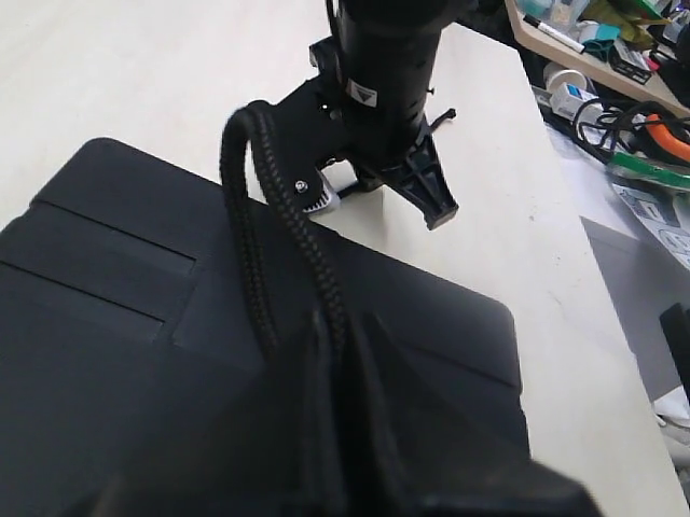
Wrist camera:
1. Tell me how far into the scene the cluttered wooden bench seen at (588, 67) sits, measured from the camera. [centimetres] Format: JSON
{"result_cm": 115.2}
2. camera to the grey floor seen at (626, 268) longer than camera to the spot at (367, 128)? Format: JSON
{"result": true}
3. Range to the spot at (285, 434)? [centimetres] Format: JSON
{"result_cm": 6.7}
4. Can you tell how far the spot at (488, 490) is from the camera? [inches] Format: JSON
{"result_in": 2.1}
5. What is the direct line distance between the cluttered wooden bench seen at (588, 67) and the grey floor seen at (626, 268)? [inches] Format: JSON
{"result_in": 19.4}
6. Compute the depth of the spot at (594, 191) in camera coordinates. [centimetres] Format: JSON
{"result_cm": 92.7}
